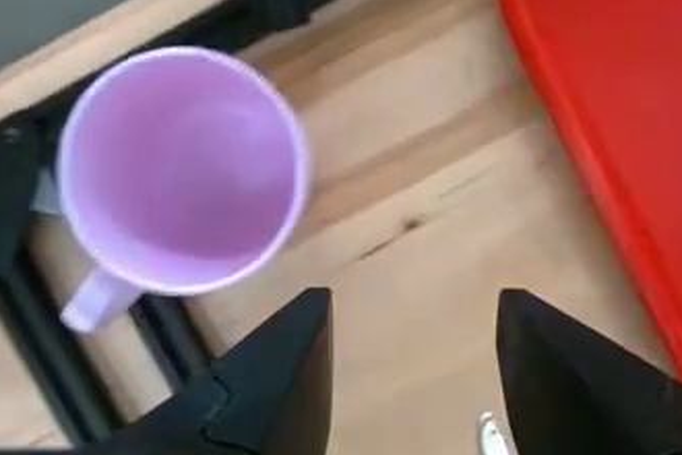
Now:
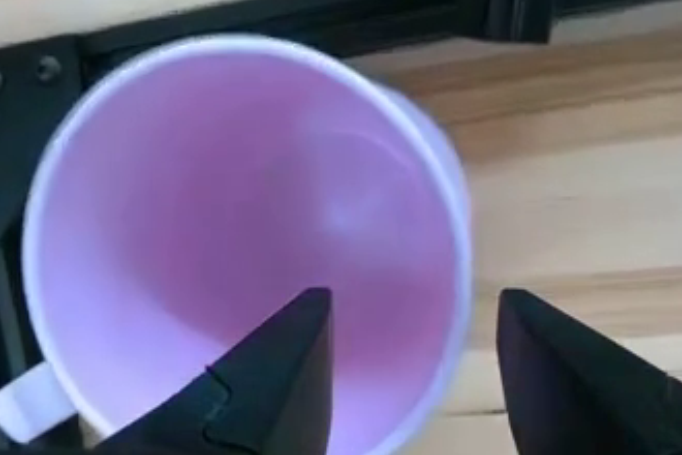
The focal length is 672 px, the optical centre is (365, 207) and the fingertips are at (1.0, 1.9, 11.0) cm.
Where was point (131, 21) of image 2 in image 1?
[54, 92]
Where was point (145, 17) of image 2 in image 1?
[62, 87]
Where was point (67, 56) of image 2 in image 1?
[22, 124]
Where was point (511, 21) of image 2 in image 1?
[288, 16]
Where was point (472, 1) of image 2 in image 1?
[261, 11]
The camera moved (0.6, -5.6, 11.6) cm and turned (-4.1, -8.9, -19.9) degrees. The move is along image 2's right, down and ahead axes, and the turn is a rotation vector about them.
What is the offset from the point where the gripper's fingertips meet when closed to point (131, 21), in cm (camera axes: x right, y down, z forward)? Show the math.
Match in image 1: (54, 92)
Lens distortion: small
Without the rotation = (54, 92) rotated by (4.1, 8.9, 19.9) degrees = (229, -29)
Parallax in x = 229 − 131 = 98 px
Pixels from centre = 229 − 365 = -136 px
Depth = (focal length × move right − pixels from centre × move ahead) ÷ parallax = (672 × 0.6 − (-136) × 11.6) ÷ 98 = (403.2 − (-1577.6)) ÷ 98 = 1980.8 ÷ 98 = 20.2 cm
Right of the camera = (x − centre x) × depth ÷ focal length = (131 − 365) × 20.2 ÷ 672 = -7.0 cm
Down from the camera = (y − centre y) × depth ÷ focal length = (21 − 207) × 20.2 ÷ 672 = -5.6 cm
From the fingertips = (right, down, depth) − fingertips = (-7.0, -5.6, 20.2) − (1.0, 1.9, 11.0) = (-8.0, -7.5, 9.2) cm
If I closed now, would that point be between the fingertips? no
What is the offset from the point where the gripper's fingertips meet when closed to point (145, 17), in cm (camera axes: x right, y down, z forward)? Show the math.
Match in image 1: (62, 87)
Lens distortion: small
Without the rotation = (62, 87) rotated by (4.1, 8.9, 19.9) degrees = (238, -31)
Parallax in x = 238 − 145 = 93 px
Pixels from centre = 238 − 365 = -127 px
Depth = (focal length × move right − pixels from centre × move ahead) ÷ parallax = (672 × 0.6 − (-127) × 11.6) ÷ 93 = (403.2 − (-1473.2)) ÷ 93 = 1876.4 ÷ 93 = 20.2 cm
Right of the camera = (x − centre x) × depth ÷ focal length = (145 − 365) × 20.2 ÷ 672 = -6.6 cm
Down from the camera = (y − centre y) × depth ÷ focal length = (17 − 207) × 20.2 ÷ 672 = -5.7 cm
From the fingertips = (right, down, depth) − fingertips = (-6.6, -5.7, 20.2) − (1.0, 1.9, 11.0) = (-7.6, -7.6, 9.2) cm
If I closed now, would that point be between the fingertips? no
